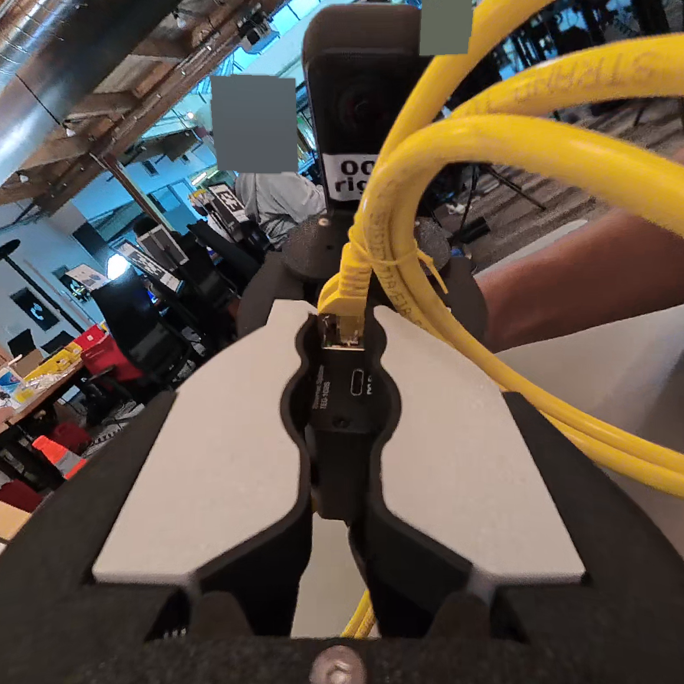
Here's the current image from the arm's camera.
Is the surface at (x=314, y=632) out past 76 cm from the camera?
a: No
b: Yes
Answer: a
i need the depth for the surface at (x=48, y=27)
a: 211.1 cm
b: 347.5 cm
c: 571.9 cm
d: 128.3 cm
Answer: b
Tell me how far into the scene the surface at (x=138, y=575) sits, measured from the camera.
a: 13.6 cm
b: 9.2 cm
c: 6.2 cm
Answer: c
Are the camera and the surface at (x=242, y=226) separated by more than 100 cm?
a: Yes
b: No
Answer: a
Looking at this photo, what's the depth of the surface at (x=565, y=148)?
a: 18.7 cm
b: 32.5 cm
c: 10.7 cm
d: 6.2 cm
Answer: d
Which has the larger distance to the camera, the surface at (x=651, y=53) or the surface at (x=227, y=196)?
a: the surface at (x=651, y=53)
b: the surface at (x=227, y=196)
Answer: b
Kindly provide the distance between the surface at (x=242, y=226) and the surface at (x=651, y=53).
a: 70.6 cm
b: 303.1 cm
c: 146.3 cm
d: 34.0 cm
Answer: b
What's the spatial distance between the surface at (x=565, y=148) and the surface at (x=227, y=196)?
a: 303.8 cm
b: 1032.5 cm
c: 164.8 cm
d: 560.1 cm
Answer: a
